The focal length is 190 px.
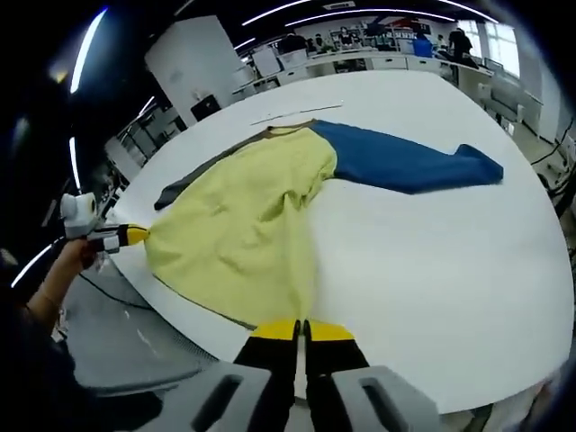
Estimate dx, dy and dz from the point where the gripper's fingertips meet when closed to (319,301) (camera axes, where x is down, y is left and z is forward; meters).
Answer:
(0.011, -0.009, 0.040)

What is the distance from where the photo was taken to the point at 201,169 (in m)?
0.458

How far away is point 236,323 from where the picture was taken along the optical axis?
18.4 cm

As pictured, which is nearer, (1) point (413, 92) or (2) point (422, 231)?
(2) point (422, 231)

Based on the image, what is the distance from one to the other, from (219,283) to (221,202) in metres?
0.149

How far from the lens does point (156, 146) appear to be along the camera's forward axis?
14.053 ft

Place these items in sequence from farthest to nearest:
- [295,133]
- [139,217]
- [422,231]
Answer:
[139,217] > [295,133] > [422,231]

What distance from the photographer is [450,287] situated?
12.8 cm

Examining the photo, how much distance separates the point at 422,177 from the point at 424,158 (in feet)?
0.158

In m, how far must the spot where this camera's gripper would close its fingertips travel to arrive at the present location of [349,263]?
0.070

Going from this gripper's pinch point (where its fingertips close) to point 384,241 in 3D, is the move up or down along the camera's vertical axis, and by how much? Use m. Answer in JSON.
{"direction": "up", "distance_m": 0.045}

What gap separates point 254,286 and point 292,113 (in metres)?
0.500

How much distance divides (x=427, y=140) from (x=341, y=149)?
0.521ft

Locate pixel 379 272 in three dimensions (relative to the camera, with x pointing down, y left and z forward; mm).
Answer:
(39, -76, 164)

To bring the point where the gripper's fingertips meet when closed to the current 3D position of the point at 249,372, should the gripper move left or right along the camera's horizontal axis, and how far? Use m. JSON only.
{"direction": "left", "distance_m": 0.029}

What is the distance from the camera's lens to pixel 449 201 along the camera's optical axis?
0.174 meters

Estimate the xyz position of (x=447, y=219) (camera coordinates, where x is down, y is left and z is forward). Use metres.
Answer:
(-0.013, -0.168, 0.165)

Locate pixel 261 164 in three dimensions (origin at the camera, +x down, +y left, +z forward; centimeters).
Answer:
(-12.3, 6.7, 32.9)

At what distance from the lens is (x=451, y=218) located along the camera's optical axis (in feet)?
0.534

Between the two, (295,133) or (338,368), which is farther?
(295,133)

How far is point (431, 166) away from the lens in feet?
0.677

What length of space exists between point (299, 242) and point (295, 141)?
0.811 ft

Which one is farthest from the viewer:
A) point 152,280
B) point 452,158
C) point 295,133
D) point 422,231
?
point 295,133

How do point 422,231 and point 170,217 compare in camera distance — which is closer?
point 422,231

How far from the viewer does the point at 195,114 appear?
6.954 ft

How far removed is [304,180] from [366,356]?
0.739ft

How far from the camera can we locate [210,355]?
167 millimetres
